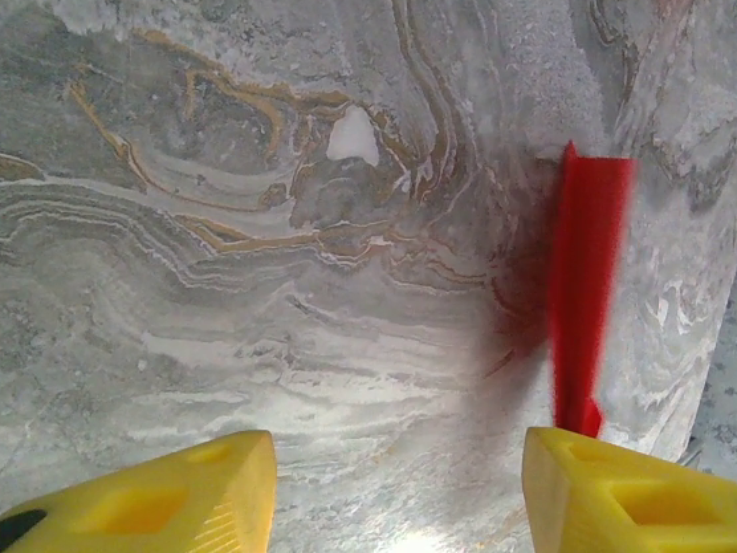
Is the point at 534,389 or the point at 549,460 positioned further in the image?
the point at 534,389

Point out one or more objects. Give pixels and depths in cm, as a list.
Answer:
- paper plane [589,288]: 24.8 cm

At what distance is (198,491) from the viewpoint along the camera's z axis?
7.1 centimetres

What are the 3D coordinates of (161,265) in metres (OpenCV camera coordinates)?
(-0.052, -0.003, 0.133)

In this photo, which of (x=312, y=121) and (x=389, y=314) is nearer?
(x=312, y=121)

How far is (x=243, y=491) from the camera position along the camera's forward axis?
0.078m

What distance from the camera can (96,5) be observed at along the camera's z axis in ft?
0.359

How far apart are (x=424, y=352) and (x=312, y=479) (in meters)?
0.066

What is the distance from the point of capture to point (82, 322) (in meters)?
0.125

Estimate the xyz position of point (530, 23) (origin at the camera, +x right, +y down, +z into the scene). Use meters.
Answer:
(0.067, -0.105, 0.209)

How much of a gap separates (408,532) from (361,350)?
0.355 ft

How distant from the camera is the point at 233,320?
15.2 cm

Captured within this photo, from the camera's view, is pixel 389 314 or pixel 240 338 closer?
pixel 240 338

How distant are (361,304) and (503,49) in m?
0.115

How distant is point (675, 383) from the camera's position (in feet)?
1.664

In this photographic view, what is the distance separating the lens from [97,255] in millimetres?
123

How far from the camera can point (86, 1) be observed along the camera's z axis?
4.26 inches

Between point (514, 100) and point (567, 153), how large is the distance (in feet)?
0.187
